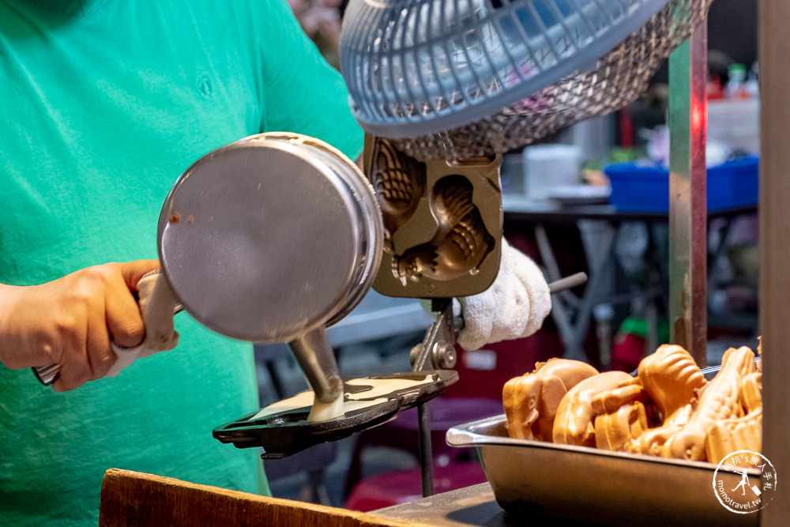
The surface at (597,348) — depth? Give it in m. Answer: 3.98 metres or so.
The stainless steel pot at pixel (271,246) — depth? Give it in m. Answer: 0.90 metres or so.
The white cotton glove at pixel (505,303) — depth? Give it in m. Answer: 1.29 metres or so.
The surface at (133,338) — depth? Give it in m. Answer: 1.00 metres or so.
The surface at (689,405) — depth? Give it in m. Answer: 0.99 metres or so.
The blue plastic basket — depth? Give it in m. Answer: 3.38 metres or so.
At what distance from the camera does the surface at (102,174) appear? Give it in m. Answer: That's 1.31 metres.
